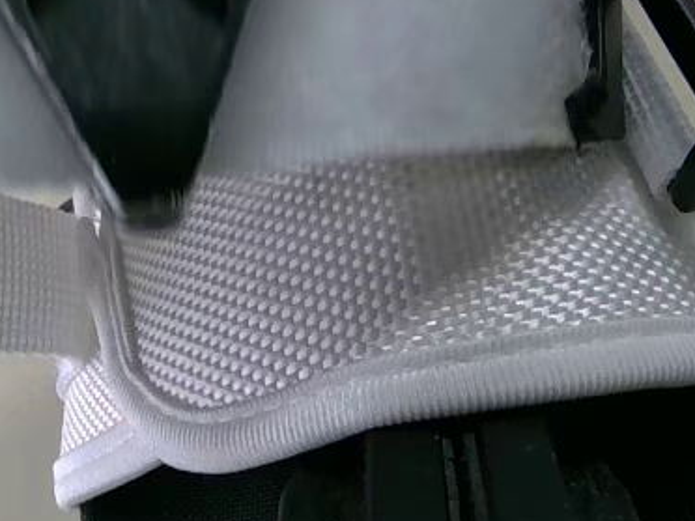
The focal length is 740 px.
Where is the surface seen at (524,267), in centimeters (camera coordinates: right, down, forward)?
(1.9, 0.1, 7.8)

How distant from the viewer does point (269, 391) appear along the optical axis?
79 mm

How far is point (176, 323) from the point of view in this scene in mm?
97

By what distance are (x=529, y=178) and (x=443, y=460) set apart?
1.37 inches

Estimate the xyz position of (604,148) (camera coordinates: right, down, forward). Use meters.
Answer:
(0.031, -0.013, 0.088)

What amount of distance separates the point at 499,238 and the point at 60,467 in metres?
0.079

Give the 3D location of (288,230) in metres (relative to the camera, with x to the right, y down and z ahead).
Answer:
(-0.007, -0.003, 0.087)

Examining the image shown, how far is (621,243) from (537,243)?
0.035ft

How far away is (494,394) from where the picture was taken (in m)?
0.070

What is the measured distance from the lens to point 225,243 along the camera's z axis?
9.7cm

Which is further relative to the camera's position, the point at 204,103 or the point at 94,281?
the point at 94,281

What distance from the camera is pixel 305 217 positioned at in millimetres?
86

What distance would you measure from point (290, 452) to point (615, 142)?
0.053 metres

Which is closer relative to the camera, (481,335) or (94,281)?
(481,335)

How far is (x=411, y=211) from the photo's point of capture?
0.269 ft

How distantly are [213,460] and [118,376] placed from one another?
0.022 m

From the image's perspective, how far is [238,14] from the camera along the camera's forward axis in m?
0.062

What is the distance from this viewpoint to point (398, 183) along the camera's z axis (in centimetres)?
8.3

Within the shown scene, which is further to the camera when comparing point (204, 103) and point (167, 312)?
point (167, 312)

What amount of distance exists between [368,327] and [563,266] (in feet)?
0.074

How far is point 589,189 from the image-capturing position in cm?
8.5
